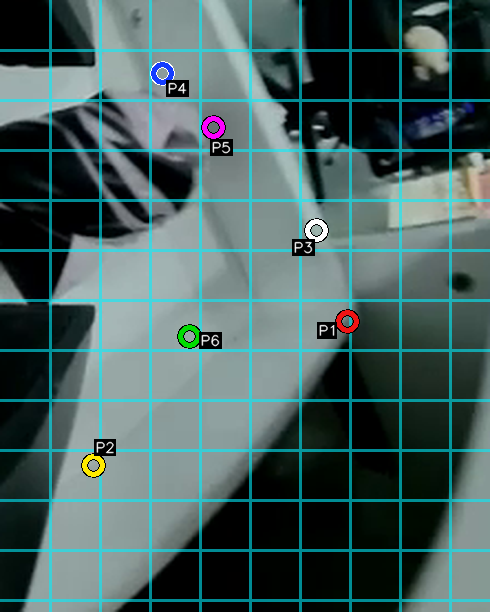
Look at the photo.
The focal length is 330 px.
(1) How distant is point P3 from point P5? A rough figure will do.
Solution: 4 inches
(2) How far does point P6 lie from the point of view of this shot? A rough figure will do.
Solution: 9 inches
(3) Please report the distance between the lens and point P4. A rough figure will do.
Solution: 7 inches
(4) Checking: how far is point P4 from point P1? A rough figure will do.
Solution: 8 inches
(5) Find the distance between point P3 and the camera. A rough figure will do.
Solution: 8 inches
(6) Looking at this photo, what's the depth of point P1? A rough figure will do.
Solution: 9 inches
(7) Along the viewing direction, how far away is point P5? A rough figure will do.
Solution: 8 inches
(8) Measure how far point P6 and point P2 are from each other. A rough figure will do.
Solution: 4 inches
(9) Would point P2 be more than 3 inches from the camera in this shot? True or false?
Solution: True
